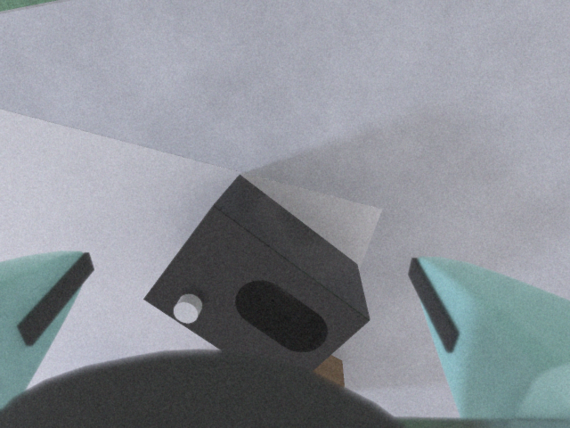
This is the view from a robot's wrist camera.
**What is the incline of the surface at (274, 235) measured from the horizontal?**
90°

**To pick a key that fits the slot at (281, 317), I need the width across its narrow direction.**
3cm

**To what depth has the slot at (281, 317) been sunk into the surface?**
3cm

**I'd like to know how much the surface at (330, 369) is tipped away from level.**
90°

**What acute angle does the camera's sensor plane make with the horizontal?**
21°

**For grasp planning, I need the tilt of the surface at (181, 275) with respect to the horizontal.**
0°

